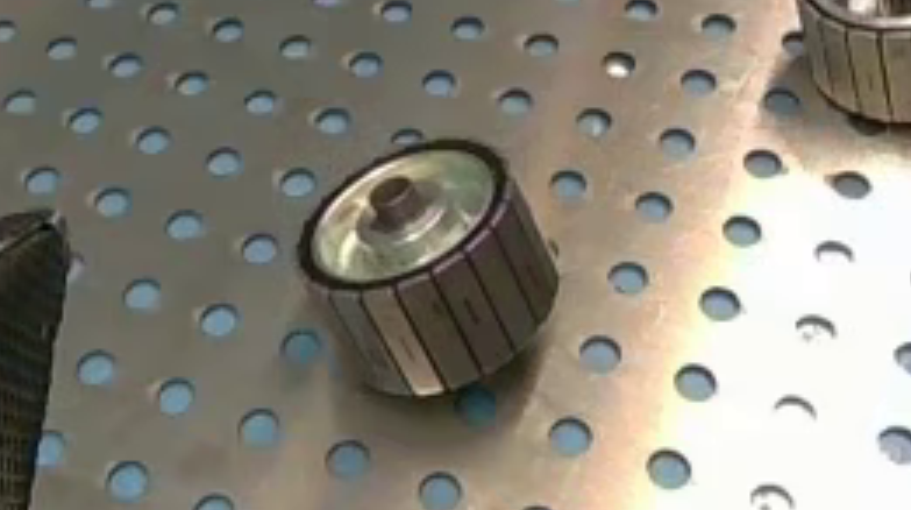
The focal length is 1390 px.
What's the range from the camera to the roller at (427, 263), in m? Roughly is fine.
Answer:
About 0.21 m
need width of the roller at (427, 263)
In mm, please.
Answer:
About 36 mm
